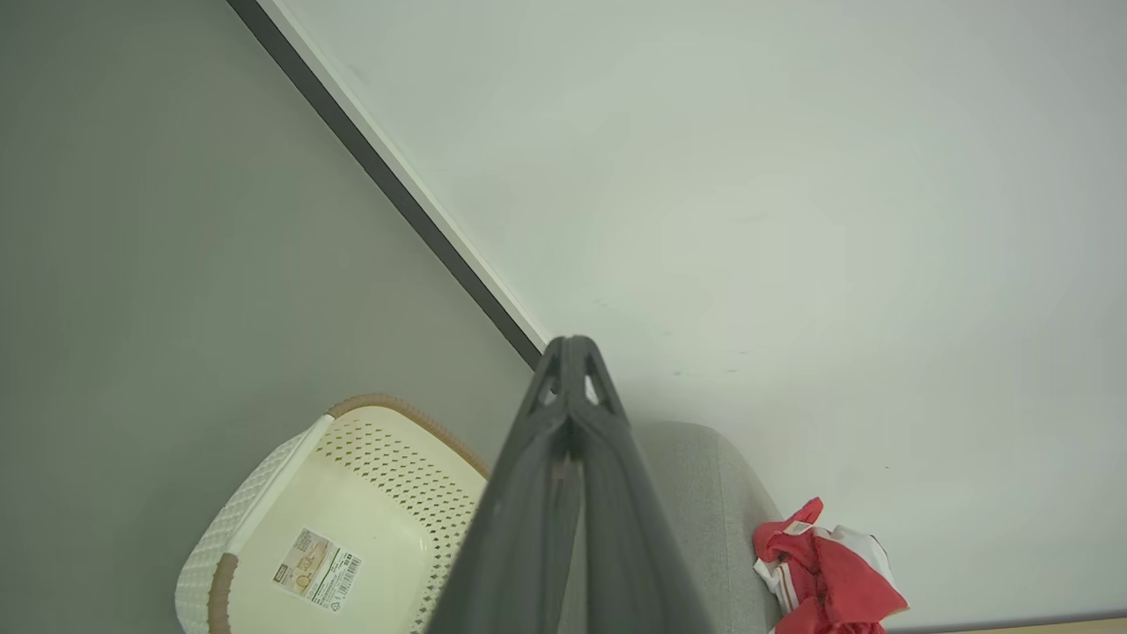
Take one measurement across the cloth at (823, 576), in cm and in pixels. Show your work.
Real size ≈ 14.5 cm
Opposite edges: (775, 596), (884, 551)
Size in the image = sqrt((884 - 775)^2 + (596 - 551)^2) = 118 px
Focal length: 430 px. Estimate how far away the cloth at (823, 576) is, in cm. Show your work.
Depth = focal length * real size / size in the image = 430 * 14.5 / 118 = 52.8 cm
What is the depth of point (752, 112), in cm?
51.7
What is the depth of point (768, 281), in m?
0.650
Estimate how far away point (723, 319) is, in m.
0.702
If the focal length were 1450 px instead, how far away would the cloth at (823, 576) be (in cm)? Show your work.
Depth = focal length * real size / size in the image = 1450 * 14.5 / 118 = 178.2 cm
